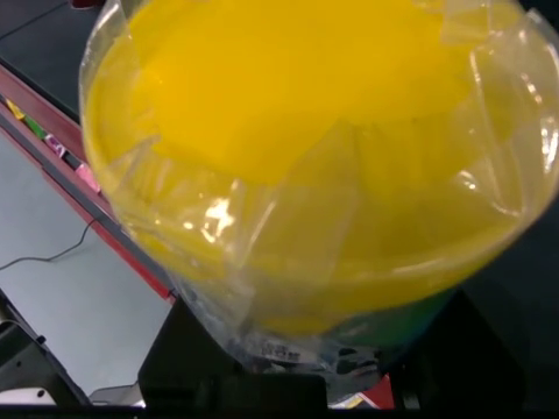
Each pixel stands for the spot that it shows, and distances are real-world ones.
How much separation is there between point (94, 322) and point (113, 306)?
0.076m

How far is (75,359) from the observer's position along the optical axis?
1.196 meters

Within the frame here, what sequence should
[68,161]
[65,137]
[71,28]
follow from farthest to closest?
[68,161] → [71,28] → [65,137]

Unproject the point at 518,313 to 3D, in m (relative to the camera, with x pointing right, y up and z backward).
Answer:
(0.150, -0.065, -0.238)

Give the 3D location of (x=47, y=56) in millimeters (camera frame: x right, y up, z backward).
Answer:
(-294, 194, -480)

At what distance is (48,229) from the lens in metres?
1.425

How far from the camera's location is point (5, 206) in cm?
150.5

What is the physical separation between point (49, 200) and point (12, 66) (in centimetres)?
116.9

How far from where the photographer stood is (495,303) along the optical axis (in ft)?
0.797

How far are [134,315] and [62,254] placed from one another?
0.401 m

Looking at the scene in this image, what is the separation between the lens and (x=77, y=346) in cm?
121.5

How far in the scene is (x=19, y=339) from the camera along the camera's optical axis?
0.447 metres

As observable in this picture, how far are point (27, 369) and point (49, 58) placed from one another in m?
0.376

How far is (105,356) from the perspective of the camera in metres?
1.182

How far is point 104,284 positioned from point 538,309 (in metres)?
1.314

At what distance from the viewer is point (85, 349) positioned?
1.204 meters

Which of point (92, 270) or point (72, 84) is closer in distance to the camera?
point (72, 84)

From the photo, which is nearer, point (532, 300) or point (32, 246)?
point (532, 300)

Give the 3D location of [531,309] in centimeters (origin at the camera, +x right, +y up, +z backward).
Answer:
(15.8, -6.3, -23.8)

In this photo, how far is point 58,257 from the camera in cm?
137.4

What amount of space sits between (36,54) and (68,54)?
0.048m

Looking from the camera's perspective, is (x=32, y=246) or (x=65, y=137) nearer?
(x=65, y=137)

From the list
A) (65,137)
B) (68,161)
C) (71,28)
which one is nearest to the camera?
(65,137)
